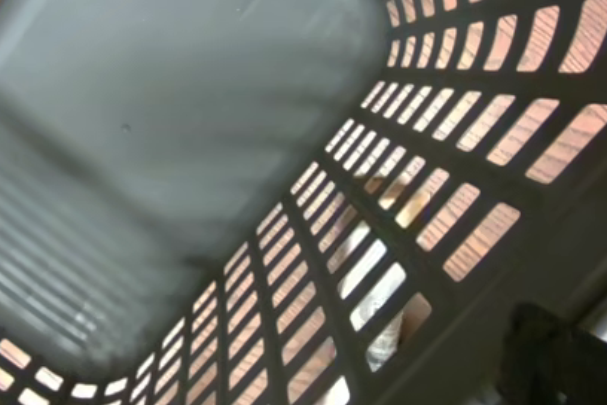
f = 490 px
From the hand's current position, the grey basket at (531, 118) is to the right.
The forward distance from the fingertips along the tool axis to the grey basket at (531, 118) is 8 centimeters.
